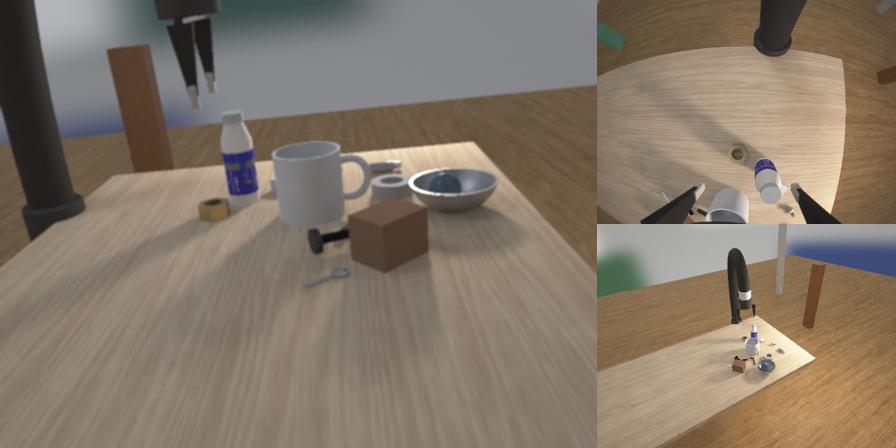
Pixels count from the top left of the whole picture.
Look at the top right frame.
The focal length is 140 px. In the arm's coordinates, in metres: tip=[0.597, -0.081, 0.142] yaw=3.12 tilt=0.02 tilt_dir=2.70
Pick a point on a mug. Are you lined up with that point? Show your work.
Mug: at (730, 203)
Spot straight below the gripper: (750, 155)
Offset right in the picture ≈ -0.039 m
Offset up in the picture ≈ -0.085 m
Picture right, in the arm's axes = (cos(yaw), sin(yaw)) = (cos(3.12), sin(3.12)) = (-1.000, 0.022)
Picture up, in the arm's axes = (-sin(yaw), cos(yaw)) = (-0.022, -1.000)
Move = offset right × picture right + offset up × picture up = -0.039 × (-1.000, 0.022) + (-0.085) × (-0.022, -1.000) = (0.041, 0.084) m
New position = tip + move = (0.597, -0.081) + (0.041, 0.084) = (0.638, 0.003) m
Length of the move = √(0.041² + 0.084²) = 0.093 m
Lined up (within 0.02 m)? 0.093 ≥ 0.02, so no
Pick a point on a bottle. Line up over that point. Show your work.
Bottle: at (768, 180)
Spot straight below the gripper: (750, 155)
Offset right in the picture ≈ 0.029 m
Offset up in the picture ≈ -0.011 m
Picture right, in the arm's axes = (cos(yaw), sin(yaw)) = (cos(3.12), sin(3.12)) = (-1.000, 0.022)
Picture up, in the arm's axes = (-sin(yaw), cos(yaw)) = (-0.022, -1.000)
Move = offset right × picture right + offset up × picture up = 0.029 × (-1.000, 0.022) + (-0.011) × (-0.022, -1.000) = (-0.029, 0.012) m
New position = tip + move = (0.597, -0.081) + (-0.029, 0.012) = (0.568, -0.069) m
Length of the move = √((-0.029)² + 0.012²) = 0.031 m
Lined up before moving (within 0.02 m)? 0.031 ≥ 0.02, so no
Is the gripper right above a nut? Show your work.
Nut: at (735, 157)
Spot straight below the gripper: (750, 155)
Offset right in the picture ≈ -0.031 m
Offset up in the picture ≈ -0.004 m
Picture right, in the arm's axes = (cos(yaw), sin(yaw)) = (cos(3.12), sin(3.12)) = (-1.000, 0.022)
Picture up, in the arm's axes = (-sin(yaw), cos(yaw)) = (-0.022, -1.000)
Move = offset right × picture right + offset up × picture up = -0.031 × (-1.000, 0.022) + (-0.004) × (-0.022, -1.000) = (0.031, 0.003) m
New position = tip + move = (0.597, -0.081) + (0.031, 0.003) = (0.628, -0.078) m
Length of the move = √(0.031² + 0.003²) = 0.031 m
Lined up (within 0.02 m)? 0.031 ≥ 0.02, so no
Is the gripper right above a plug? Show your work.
Plug: at (702, 212)
Spot straight below the gripper: (750, 155)
Offset right in the picture ≈ -0.130 m
Offset up in the picture ≈ -0.163 m
Picture right, in the arm's axes = (cos(yaw), sin(yaw)) = (cos(3.12), sin(3.12)) = (-1.000, 0.022)
Picture up, in the arm's axes = (-sin(yaw), cos(yaw)) = (-0.022, -1.000)
Move = offset right × picture right + offset up × picture up = -0.130 × (-1.000, 0.022) + (-0.163) × (-0.022, -1.000) = (0.134, 0.160) m
New position = tip + move = (0.597, -0.081) + (0.134, 0.160) = (0.731, 0.079) m
Length of the move = √(0.134² + 0.160²) = 0.209 m
Lined up (within 0.02 m)? 0.209 ≥ 0.02, so no
